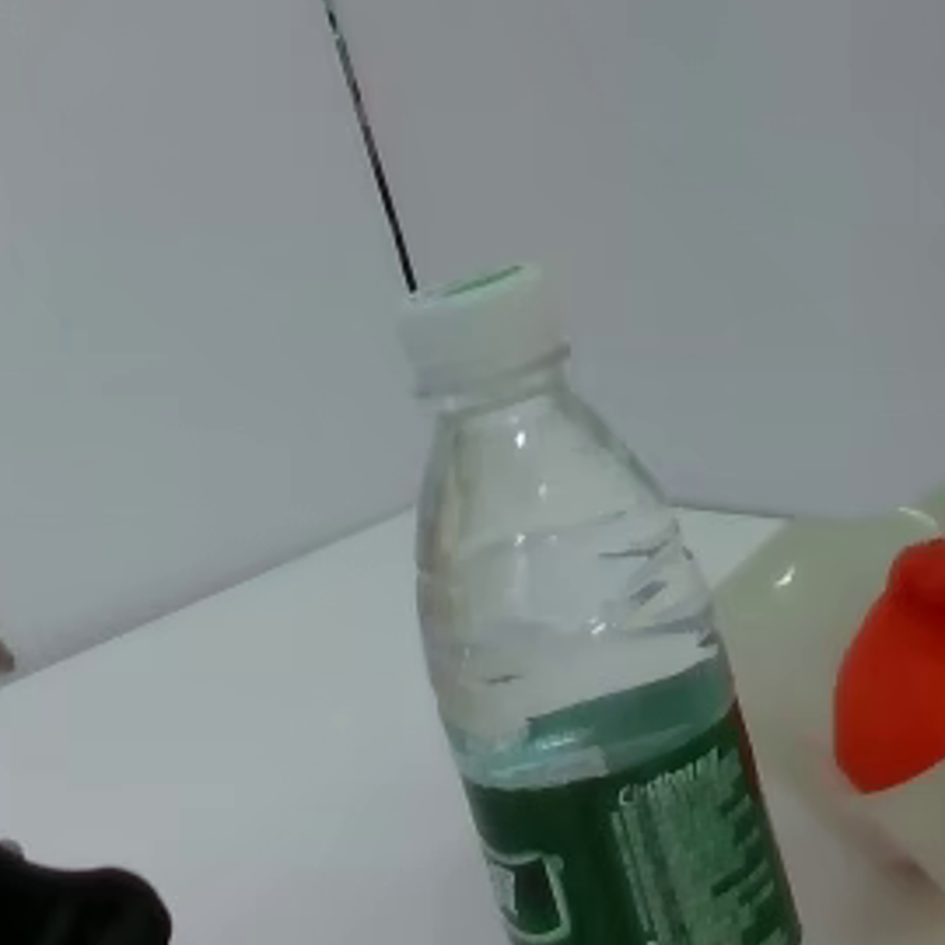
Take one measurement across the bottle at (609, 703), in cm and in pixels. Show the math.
True size ≈ 5.8 cm
Endpoints: (450, 747), (730, 670)
Size in the image = √((730 - 450)² + (747 - 670)²) = 290 px
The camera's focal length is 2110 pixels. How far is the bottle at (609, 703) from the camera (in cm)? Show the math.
Distance = focal length × true size / size in the image = 2110 × 5.8 / 290 = 42.2 cm
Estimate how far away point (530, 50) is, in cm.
87.7
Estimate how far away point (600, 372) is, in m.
0.909
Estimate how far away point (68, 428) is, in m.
0.943
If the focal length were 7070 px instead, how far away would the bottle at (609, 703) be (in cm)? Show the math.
Distance = focal length × true size / size in the image = 7070 × 5.8 / 290 = 141.4 cm
